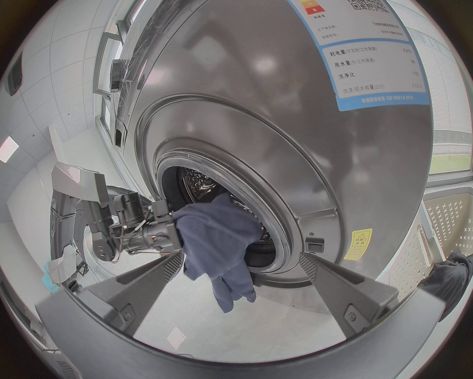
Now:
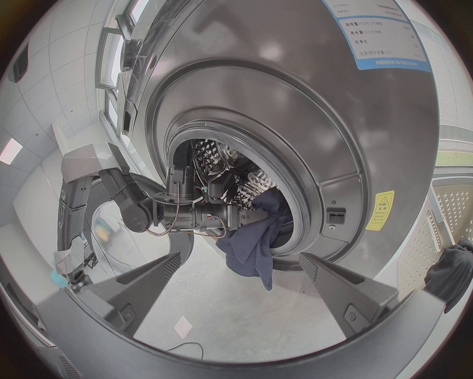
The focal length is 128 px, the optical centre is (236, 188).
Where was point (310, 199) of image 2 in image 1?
[290, 229]
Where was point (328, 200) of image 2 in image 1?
[307, 232]
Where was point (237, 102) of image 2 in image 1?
[217, 137]
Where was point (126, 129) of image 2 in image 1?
[117, 145]
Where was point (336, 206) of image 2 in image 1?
[314, 237]
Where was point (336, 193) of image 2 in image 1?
[314, 226]
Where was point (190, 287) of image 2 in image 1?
[180, 299]
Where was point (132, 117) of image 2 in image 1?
[123, 135]
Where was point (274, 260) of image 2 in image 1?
[262, 277]
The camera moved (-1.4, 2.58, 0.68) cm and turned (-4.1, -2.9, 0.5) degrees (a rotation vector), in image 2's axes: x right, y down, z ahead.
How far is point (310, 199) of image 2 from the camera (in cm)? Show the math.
In image 1: (290, 229)
Lens distortion: too large to triangulate
Estimated depth: about 13.7 cm
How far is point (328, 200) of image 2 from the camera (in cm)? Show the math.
In image 1: (307, 232)
Lens distortion: too large to triangulate
Estimated depth: about 12.1 cm
